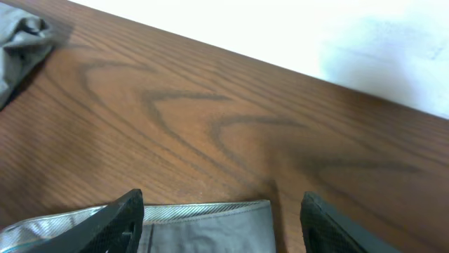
In gripper-forward terms, how far away is the grey cloth at column 25, row 31 from the tips, in centimetres?
23.7 cm
For a straight-on approach to the grey cloth at column 25, row 31, what lateral and vertical repositioning does the gripper need first, in centimetres?
Left 25.2 cm / up 6.1 cm
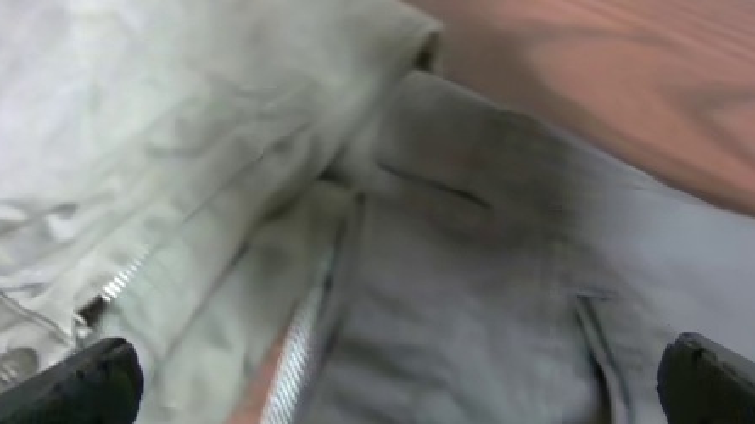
In gripper-forward terms, how far away is the cloth at column 129, row 65 from the tips, in centimetres?
15.3 cm
For a straight-on approach to the cloth at column 129, row 65, what lateral and vertical repositioning does the gripper need first, in centimetres?
Left 11.3 cm / up 1.1 cm
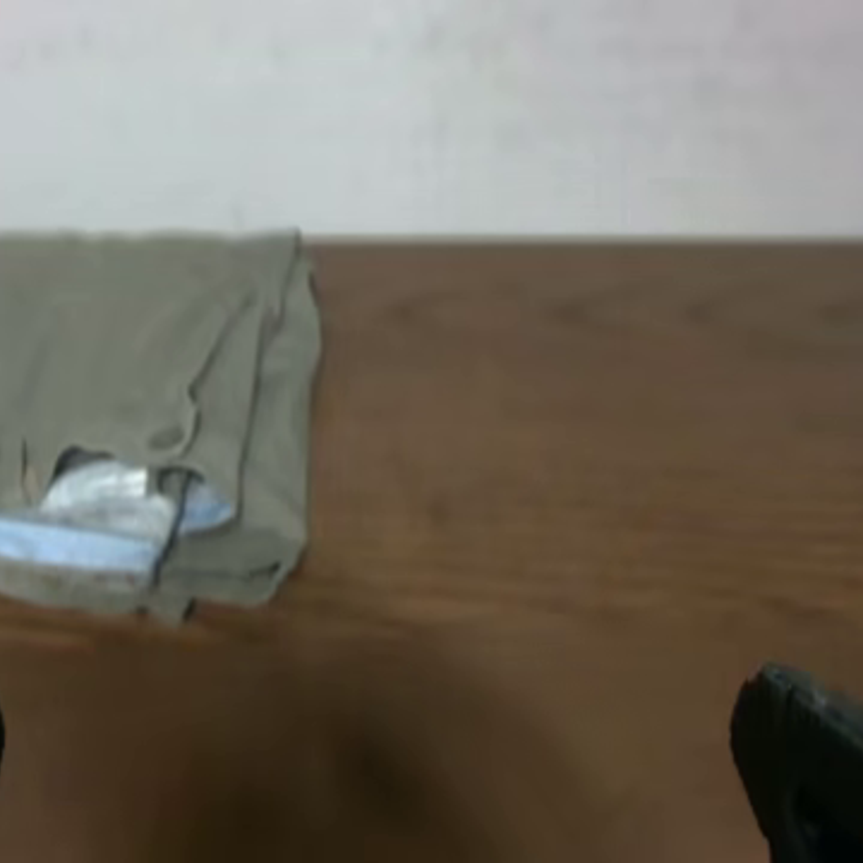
In gripper-forward terms, how far away is the cloth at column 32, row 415 from the tips, in centimetres?
28.8 cm
